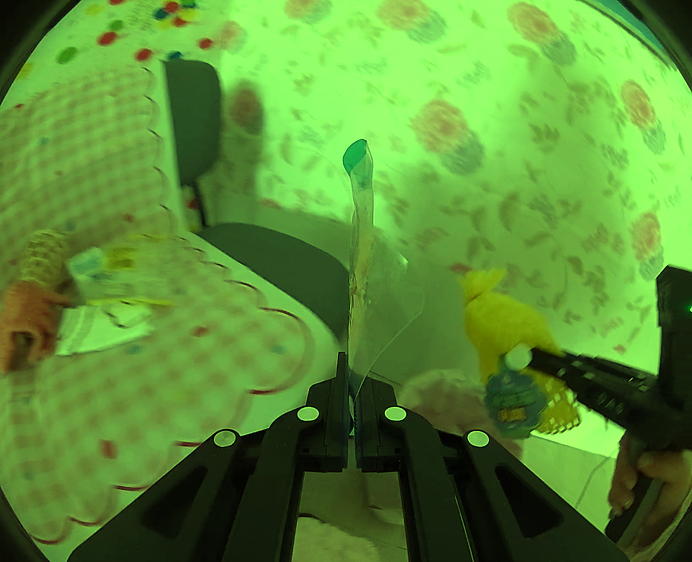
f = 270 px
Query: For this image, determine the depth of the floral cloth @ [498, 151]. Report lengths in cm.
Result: approx. 36.9 centimetres
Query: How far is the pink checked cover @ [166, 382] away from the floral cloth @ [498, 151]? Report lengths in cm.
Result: approx. 56.4 centimetres
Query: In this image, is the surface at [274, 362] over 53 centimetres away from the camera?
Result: no
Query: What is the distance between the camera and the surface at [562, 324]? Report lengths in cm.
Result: approx. 45.1 centimetres
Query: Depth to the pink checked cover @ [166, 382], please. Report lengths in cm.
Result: approx. 17.6 centimetres
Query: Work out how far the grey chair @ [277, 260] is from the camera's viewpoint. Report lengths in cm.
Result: approx. 34.2 centimetres
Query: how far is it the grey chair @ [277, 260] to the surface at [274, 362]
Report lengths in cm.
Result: approx. 16.3 centimetres
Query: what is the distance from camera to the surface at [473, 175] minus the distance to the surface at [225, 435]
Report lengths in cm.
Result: approx. 34.8 centimetres
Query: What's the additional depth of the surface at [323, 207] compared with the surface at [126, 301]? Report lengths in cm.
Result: approx. 37.0 centimetres
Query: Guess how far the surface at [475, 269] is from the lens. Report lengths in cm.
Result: approx. 49.9 centimetres
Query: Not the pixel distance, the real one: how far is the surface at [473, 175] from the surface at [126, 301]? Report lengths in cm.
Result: approx. 55.9 centimetres
